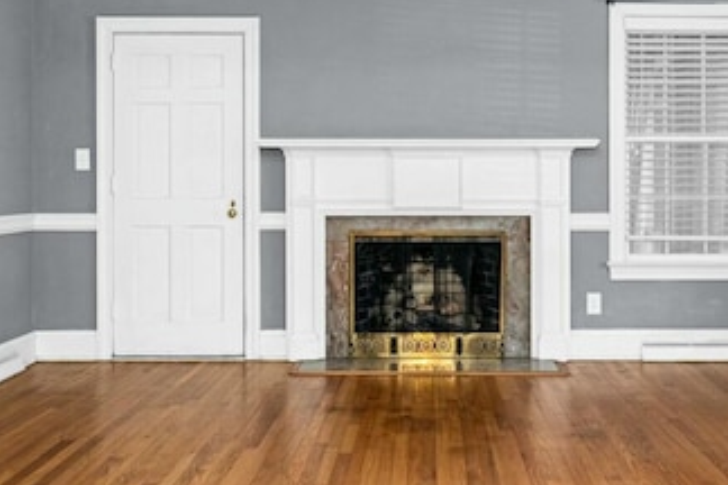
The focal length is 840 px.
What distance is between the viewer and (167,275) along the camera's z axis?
18.8 ft

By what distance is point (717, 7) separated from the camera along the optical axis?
210 inches

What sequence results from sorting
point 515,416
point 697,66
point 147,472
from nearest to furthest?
point 147,472 → point 515,416 → point 697,66

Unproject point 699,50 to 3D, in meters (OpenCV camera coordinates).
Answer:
(2.24, -1.28, 5.41)

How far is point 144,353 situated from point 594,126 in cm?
335

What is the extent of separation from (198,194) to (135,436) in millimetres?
2033

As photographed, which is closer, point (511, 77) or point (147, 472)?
point (147, 472)

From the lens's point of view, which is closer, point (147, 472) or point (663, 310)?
point (147, 472)

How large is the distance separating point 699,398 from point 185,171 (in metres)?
3.49

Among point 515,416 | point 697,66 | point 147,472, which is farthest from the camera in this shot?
point 697,66

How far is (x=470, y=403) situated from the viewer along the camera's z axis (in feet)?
14.9

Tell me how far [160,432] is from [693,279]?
3482 mm

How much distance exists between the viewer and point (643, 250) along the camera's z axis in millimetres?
5530

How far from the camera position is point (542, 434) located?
155 inches

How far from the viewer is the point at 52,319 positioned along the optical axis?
581 centimetres

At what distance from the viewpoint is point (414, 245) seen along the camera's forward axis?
5.59 m

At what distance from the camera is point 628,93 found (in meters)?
5.46

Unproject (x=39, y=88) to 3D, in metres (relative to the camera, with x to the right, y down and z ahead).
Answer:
(-2.15, -1.03, 5.75)

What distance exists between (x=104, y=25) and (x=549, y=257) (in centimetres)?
331

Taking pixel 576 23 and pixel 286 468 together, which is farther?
pixel 576 23

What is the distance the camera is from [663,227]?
5.50 metres

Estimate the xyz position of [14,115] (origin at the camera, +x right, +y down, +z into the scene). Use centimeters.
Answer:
(-221, -82, 551)

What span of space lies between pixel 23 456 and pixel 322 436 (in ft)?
4.22
